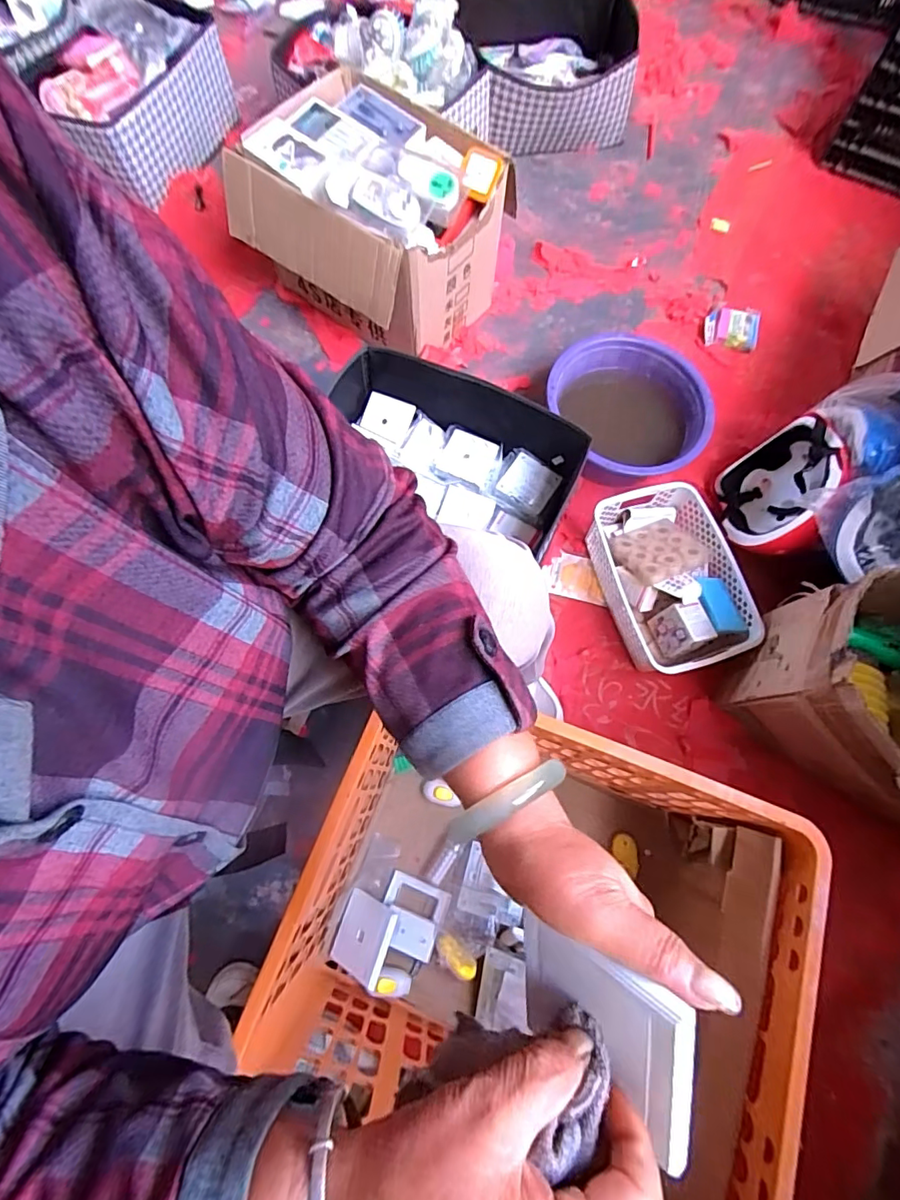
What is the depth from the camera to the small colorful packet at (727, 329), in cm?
106.8
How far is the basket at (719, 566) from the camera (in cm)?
83.4
